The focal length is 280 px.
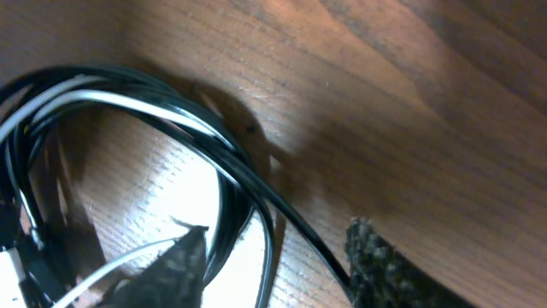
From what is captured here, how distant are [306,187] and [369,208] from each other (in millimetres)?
26

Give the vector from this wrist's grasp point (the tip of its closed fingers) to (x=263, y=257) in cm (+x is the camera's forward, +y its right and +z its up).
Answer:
(2.6, -0.3, -1.1)

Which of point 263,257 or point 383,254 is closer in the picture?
point 383,254

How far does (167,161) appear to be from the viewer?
0.399 feet

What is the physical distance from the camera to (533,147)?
0.099m

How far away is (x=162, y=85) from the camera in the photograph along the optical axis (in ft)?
0.367

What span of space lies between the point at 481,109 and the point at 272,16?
8.5 cm

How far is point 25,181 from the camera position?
122 millimetres

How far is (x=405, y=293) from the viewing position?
6.0 cm

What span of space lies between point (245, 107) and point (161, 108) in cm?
3.2

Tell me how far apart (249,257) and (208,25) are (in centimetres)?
9.9

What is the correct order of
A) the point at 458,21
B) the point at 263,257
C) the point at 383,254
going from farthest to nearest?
the point at 263,257 > the point at 458,21 > the point at 383,254

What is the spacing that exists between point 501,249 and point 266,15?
0.128 m

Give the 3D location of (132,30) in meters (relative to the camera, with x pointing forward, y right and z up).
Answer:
(0.117, -0.059, 0.052)

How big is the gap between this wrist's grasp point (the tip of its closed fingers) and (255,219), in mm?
26

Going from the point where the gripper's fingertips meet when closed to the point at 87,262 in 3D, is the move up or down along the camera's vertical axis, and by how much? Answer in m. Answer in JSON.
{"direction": "down", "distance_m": 0.019}

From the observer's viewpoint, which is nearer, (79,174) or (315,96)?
(315,96)

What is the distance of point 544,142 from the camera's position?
99 mm

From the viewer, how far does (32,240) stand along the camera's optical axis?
0.402 feet

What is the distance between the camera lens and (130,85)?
0.108 metres

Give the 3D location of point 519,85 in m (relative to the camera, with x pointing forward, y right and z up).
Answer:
(0.098, 0.088, 0.024)

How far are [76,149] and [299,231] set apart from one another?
108 millimetres

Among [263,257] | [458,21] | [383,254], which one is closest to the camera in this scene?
[383,254]

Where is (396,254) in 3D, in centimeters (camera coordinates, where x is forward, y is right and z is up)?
(7.3, 3.3, -2.7)

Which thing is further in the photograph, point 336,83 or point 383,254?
point 336,83

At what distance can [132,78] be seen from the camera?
0.362 ft

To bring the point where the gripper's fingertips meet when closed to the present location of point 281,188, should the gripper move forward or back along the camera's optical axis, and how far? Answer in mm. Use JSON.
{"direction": "forward", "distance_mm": 21}
